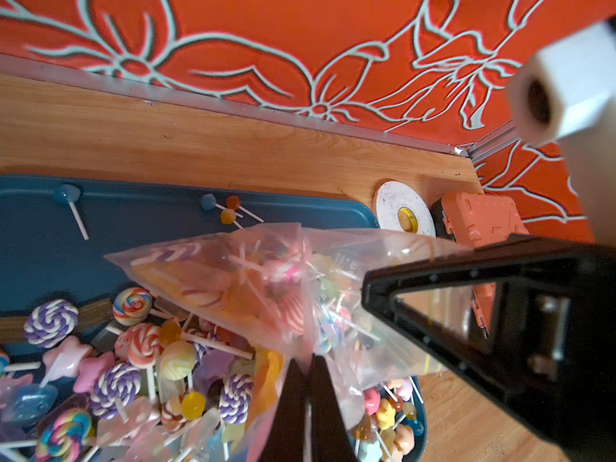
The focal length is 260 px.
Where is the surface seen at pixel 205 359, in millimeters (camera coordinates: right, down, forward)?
(-69, 80, 176)

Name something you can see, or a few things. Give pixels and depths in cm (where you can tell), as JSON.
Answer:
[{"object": "white tape roll", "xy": [406, 210], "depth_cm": 39.7}, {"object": "tray", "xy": [30, 240], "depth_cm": 17.8}, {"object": "bag", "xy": [250, 288]}]

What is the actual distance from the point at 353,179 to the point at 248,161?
0.154 metres

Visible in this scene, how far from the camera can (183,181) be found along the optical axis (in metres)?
0.249

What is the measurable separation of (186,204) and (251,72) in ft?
0.562

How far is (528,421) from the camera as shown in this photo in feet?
0.362

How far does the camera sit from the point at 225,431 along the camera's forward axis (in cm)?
16.6

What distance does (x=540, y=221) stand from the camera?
55.6cm

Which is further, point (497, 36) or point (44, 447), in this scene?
point (497, 36)

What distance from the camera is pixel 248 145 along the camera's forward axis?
300 millimetres

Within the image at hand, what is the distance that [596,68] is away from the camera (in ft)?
0.306

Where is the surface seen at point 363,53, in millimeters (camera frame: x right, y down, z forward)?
(69, -207, 317)

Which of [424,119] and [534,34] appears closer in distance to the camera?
[534,34]

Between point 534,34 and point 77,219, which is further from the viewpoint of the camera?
point 534,34

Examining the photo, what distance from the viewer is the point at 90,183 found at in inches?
7.93

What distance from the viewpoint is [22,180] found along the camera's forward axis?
7.16 inches

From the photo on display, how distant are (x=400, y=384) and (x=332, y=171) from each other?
0.250m
